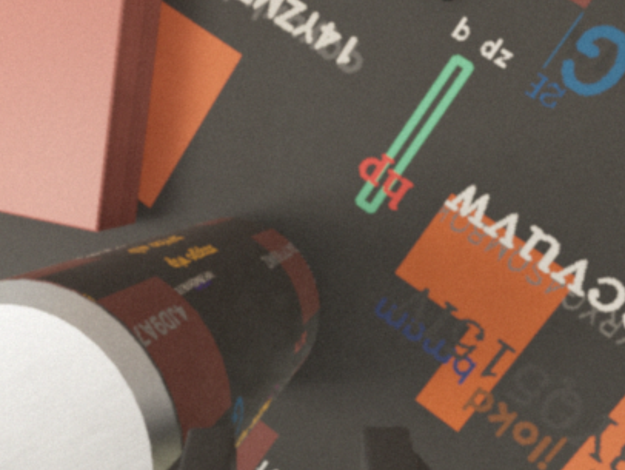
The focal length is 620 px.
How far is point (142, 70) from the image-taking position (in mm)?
226

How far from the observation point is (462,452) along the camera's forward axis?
227 mm

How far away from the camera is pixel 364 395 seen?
0.232 m

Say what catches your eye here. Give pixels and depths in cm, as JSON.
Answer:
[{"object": "can", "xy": [94, 384], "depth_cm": 11.6}]

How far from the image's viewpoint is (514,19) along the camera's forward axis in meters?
0.202

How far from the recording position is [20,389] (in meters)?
0.120

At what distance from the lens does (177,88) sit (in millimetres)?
234

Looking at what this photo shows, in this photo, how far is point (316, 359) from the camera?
9.25 inches
